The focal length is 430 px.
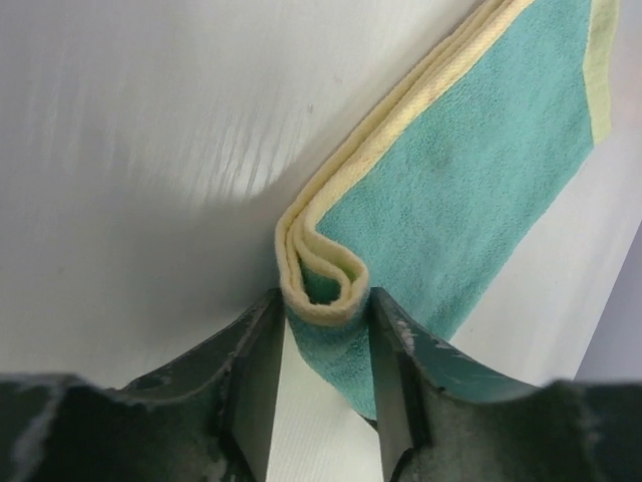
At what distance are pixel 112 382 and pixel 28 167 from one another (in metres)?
0.061

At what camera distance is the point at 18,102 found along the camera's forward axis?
84 millimetres

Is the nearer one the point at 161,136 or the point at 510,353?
the point at 161,136

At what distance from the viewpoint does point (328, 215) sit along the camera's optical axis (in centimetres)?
14.5

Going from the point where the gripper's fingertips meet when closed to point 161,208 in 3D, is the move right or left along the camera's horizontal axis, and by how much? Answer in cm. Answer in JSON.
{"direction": "left", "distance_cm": 4.2}

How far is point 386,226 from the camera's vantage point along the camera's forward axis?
165mm

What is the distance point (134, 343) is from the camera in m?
0.118

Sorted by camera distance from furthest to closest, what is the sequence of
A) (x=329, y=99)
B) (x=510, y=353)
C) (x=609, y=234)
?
(x=609, y=234) > (x=510, y=353) > (x=329, y=99)

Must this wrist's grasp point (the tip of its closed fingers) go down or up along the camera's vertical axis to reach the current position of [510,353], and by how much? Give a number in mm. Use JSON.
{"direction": "down", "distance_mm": 78}

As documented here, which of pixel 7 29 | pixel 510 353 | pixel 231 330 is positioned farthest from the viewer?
pixel 510 353

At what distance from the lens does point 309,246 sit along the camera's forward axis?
0.136 meters

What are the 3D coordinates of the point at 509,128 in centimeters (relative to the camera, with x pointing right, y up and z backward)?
(8.8, 5.3, -20.1)

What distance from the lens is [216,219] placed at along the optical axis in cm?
12.3

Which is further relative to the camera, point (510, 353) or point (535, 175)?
point (510, 353)

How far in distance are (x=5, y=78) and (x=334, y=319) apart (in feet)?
0.319

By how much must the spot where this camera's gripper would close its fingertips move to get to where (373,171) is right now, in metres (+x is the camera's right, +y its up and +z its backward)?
(0.018, 0.044, -0.003)

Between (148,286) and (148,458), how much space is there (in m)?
0.074

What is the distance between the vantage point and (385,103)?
15.2 centimetres

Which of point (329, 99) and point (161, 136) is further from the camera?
point (329, 99)

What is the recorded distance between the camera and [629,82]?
35.0 centimetres

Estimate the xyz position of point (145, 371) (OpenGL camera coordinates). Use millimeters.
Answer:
(-50, -37, -123)

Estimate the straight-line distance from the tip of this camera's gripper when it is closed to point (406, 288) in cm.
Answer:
5.2

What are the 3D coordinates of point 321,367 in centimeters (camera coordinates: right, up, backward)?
(0.0, -4.5, -15.6)

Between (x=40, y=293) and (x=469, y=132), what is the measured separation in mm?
162

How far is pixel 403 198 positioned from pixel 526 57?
0.093m

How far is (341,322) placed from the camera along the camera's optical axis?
5.29 inches

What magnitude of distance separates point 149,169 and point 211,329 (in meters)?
0.054
